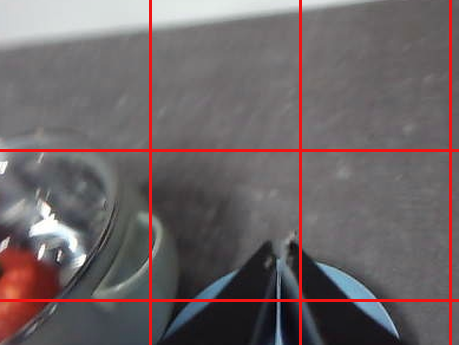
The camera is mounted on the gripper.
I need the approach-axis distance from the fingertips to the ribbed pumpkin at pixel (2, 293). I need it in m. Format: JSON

{"answer_m": 0.224}

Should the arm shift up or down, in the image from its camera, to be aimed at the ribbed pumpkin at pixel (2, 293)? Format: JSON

{"answer": "down"}

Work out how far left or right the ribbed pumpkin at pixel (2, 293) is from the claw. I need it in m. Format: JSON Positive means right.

{"right_m": -0.209}

